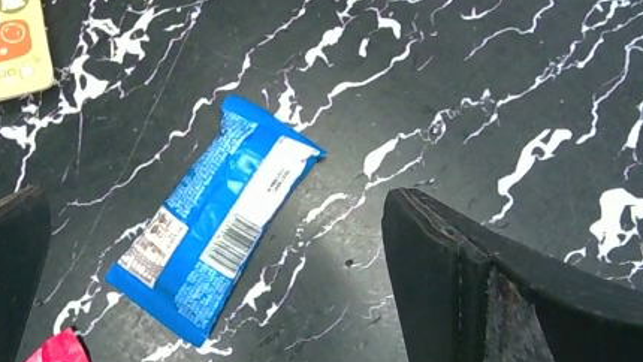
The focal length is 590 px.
The fingertips would come level with the blue packet at column 225, row 202 after a forward move of 8.5 cm.
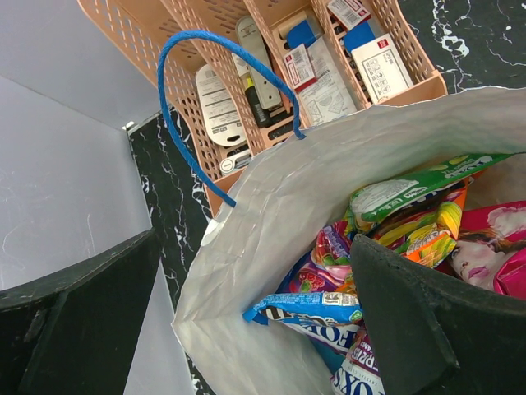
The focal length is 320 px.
The fingertips would come level with the green packet at column 419, row 185 after a forward move of 11.4 cm.
